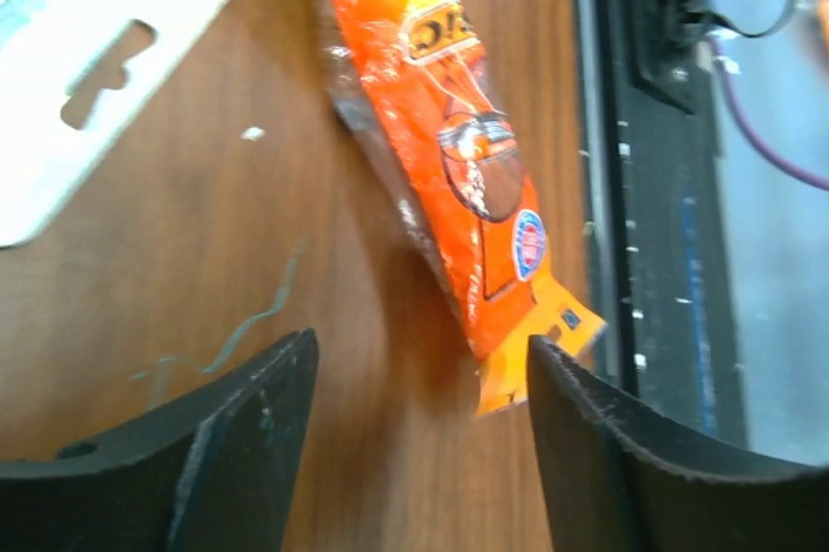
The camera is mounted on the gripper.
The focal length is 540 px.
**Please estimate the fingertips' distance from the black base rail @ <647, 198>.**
Roughly 200 millimetres.

